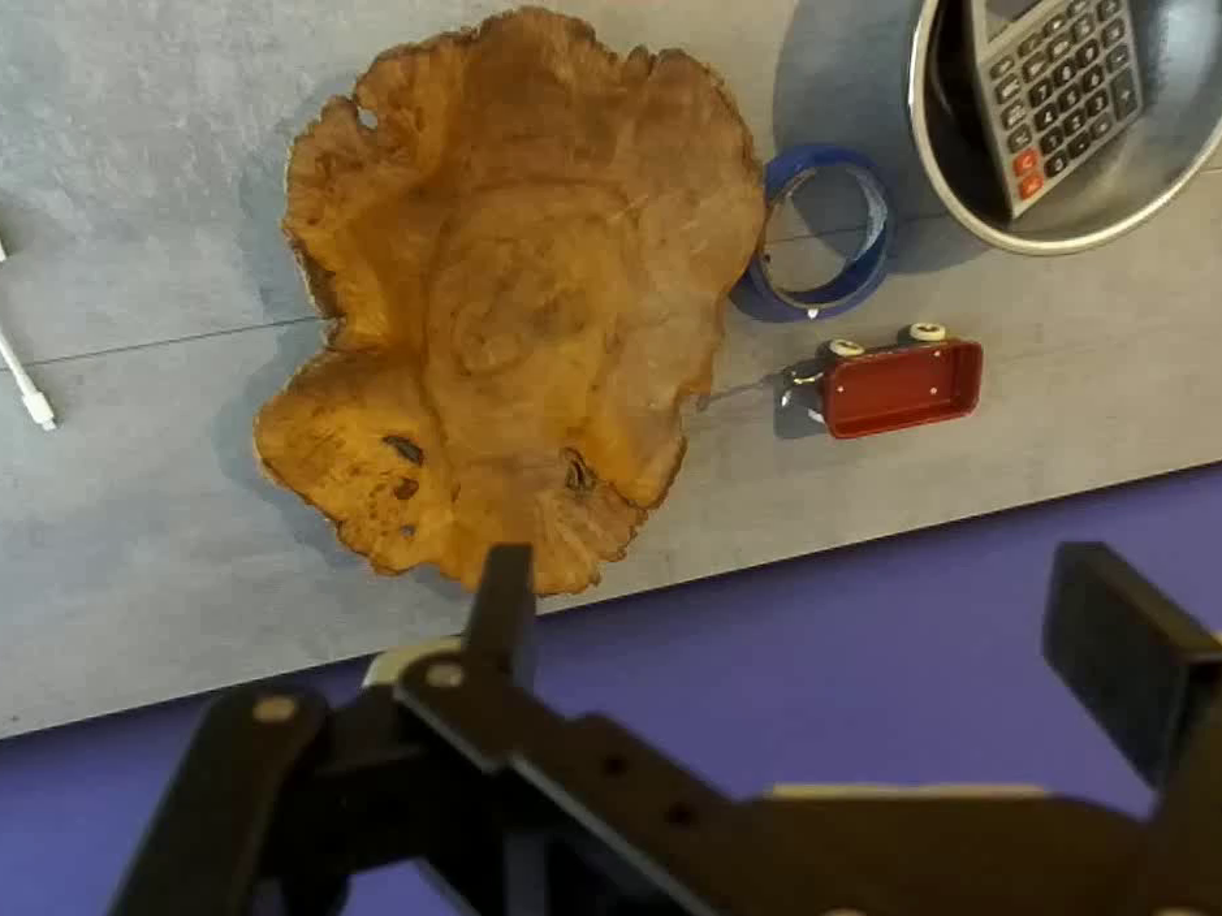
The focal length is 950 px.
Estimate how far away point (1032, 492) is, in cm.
70.3
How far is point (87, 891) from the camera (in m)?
0.53
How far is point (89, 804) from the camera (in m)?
0.56
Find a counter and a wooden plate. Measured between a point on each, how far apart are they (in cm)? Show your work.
Counter: pixel (100, 547), depth ≈ 53.8 cm
Wooden plate: pixel (529, 286), depth ≈ 52.2 cm
Difference in the image plane ≈ 28.2 cm
Depth difference = 53.8 - 52.2 = 1.6 cm
Straight-line distance = √(difference in the image plane² + depth difference²) = √(28.2² + 1.6²) = 28.2 cm
